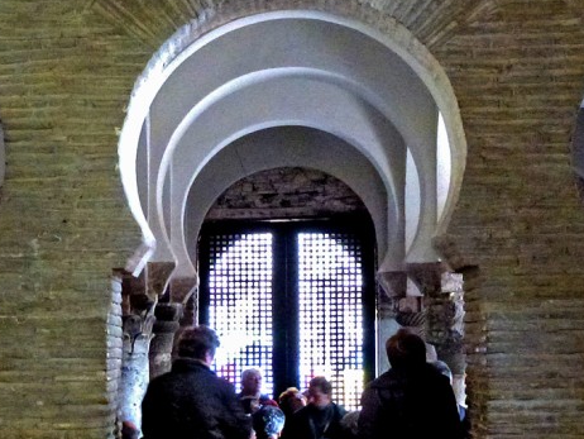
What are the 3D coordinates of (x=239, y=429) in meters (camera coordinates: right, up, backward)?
(-0.26, -1.04, -6.34)

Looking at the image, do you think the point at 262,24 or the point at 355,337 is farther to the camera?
the point at 355,337

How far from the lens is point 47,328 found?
20.0 ft

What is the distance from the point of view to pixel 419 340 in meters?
6.43

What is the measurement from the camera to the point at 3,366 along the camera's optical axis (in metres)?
6.09

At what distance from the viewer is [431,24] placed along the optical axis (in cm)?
617

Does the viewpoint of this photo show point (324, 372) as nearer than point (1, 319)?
No

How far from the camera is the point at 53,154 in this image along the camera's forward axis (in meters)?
6.15

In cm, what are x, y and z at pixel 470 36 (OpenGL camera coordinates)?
(88, 90, -616)

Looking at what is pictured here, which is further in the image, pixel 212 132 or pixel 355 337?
pixel 355 337

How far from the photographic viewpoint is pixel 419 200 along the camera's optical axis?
10873 mm

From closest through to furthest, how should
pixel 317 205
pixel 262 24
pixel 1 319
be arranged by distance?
pixel 1 319 → pixel 262 24 → pixel 317 205

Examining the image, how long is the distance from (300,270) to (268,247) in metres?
0.50

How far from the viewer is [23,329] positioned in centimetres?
610

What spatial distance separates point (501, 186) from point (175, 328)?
7.54 m

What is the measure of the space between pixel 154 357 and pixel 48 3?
737 centimetres

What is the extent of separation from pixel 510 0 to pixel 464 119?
0.63m

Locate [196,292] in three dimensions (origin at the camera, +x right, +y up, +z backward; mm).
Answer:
(-1186, -911, -15839)

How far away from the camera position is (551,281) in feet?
19.9

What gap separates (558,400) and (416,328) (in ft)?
22.4

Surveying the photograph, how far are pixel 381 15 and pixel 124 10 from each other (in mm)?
1268

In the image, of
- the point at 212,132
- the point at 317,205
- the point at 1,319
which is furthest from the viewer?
the point at 317,205

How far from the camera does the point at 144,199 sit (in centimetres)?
867
